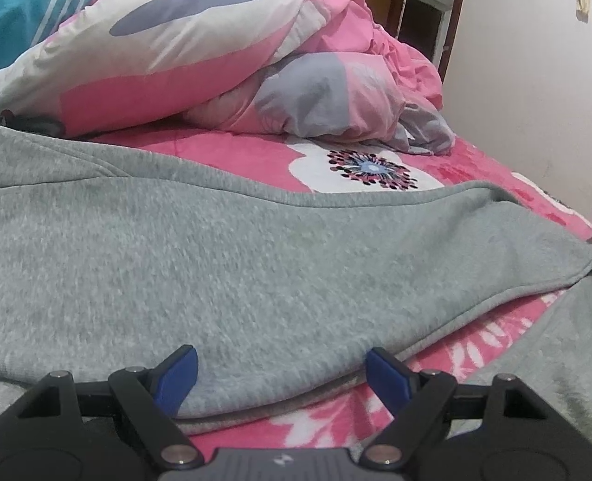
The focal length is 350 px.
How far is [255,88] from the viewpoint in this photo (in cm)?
45.1

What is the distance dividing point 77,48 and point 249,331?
34.1 cm

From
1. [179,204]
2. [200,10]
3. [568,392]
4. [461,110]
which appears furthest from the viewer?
[461,110]

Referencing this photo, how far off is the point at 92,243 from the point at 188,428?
135 mm

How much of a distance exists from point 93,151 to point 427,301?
259mm

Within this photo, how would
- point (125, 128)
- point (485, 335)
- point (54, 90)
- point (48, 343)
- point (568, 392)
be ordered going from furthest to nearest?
point (125, 128)
point (54, 90)
point (485, 335)
point (568, 392)
point (48, 343)

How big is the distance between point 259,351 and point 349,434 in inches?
2.20

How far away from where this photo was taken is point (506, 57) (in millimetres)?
1312

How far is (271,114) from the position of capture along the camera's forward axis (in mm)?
458

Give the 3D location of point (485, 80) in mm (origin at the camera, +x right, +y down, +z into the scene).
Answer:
(977, -847, 1461)

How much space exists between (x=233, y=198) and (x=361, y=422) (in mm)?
194

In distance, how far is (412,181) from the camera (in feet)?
1.50

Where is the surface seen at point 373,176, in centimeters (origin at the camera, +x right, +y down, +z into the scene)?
(10.0, -8.2, 43.4)

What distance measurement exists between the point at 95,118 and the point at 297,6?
331mm

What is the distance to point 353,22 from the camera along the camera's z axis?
2.054ft

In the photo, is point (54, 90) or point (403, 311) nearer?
point (403, 311)

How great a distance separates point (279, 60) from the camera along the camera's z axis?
45.9 centimetres

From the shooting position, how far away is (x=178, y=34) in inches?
13.46

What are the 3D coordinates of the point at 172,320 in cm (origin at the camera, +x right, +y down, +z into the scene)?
(-6.0, 3.8, 15.9)

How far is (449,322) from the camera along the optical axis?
0.19 metres

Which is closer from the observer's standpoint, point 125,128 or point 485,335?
point 485,335

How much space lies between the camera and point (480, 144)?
5.120 ft

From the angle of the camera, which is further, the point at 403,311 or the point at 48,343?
the point at 403,311
